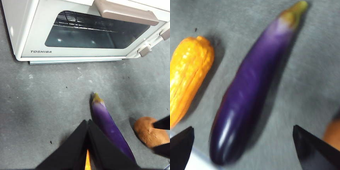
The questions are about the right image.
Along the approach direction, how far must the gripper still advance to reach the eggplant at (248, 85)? 66 mm
